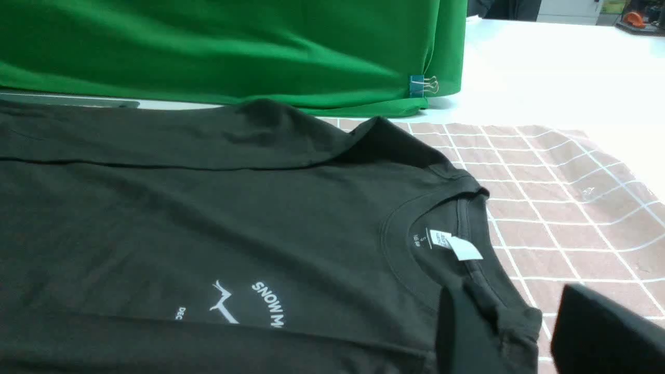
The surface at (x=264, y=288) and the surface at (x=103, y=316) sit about 109 mm from each other.
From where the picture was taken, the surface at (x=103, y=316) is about 319 mm away.
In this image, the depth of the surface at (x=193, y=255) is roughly 378 mm.
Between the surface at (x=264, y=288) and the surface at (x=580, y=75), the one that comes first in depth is the surface at (x=264, y=288).
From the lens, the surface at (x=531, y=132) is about 618 mm away.
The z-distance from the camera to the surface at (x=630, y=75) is 881 mm.
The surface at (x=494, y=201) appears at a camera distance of 473 mm.
